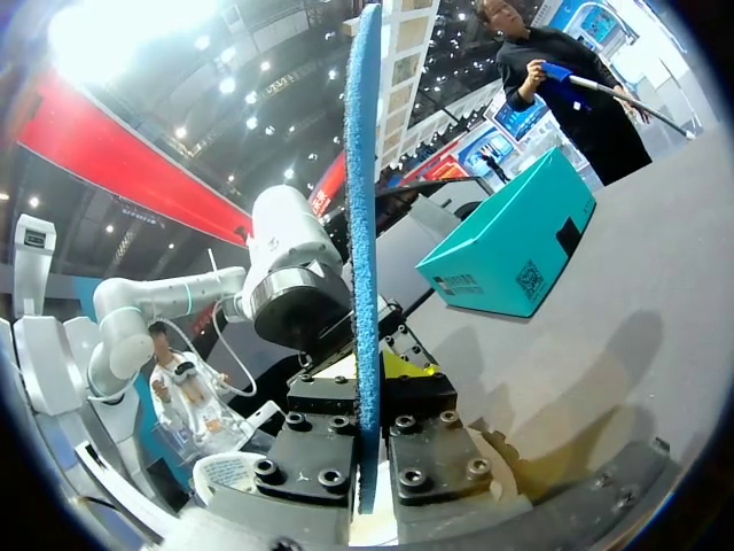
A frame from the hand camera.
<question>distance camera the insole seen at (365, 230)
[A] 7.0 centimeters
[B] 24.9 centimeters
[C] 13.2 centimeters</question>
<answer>[A]</answer>
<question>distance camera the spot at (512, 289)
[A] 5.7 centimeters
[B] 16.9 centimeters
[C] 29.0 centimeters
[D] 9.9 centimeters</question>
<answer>[C]</answer>
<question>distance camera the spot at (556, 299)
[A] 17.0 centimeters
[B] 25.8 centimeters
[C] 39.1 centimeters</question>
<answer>[B]</answer>
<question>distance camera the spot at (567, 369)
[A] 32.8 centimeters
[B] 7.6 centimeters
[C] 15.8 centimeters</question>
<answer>[C]</answer>
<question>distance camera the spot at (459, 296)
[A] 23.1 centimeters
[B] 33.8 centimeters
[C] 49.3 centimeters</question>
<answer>[C]</answer>
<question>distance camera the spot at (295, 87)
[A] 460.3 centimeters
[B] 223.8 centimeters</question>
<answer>[A]</answer>
